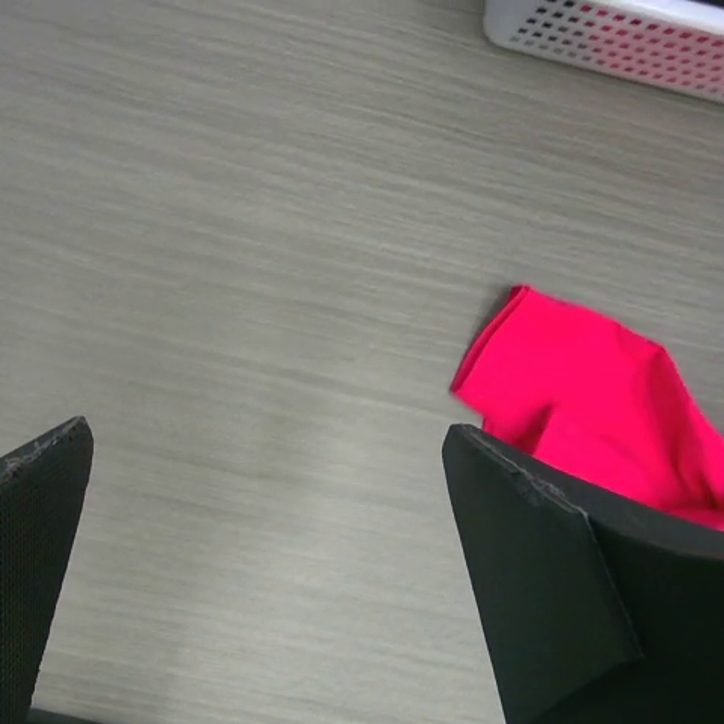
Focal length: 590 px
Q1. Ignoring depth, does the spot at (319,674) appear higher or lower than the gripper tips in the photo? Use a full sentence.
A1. The spot at (319,674) is lower in the photo.

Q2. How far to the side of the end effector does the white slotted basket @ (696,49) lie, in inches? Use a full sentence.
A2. The left/right displacement of the white slotted basket @ (696,49) relative to the tool tip is 10.1 inches right.

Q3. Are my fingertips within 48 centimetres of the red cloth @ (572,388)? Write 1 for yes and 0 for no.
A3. 1

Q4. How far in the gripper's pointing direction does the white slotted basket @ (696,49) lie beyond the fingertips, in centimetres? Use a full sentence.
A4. The remaining forward travel before the fingers are even with the white slotted basket @ (696,49) is 29.3 centimetres.

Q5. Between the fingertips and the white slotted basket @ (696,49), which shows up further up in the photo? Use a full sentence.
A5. The white slotted basket @ (696,49) is further up in the photo.

